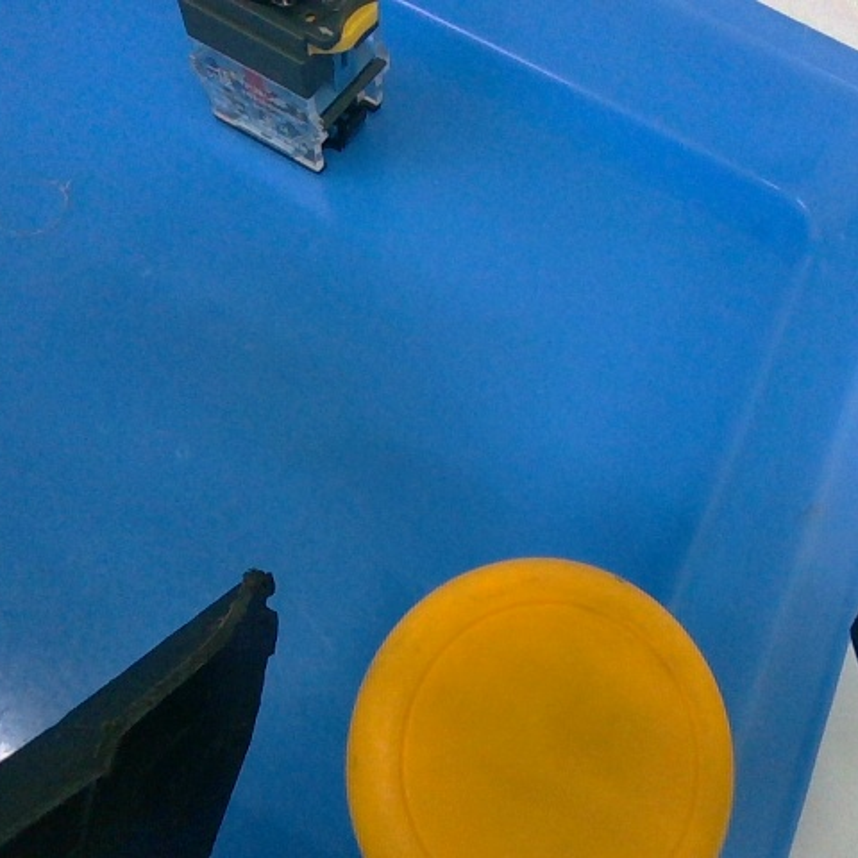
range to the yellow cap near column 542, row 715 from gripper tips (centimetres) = 3
